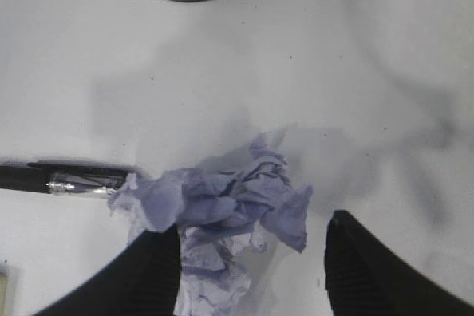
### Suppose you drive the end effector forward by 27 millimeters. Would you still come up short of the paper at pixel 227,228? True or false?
false

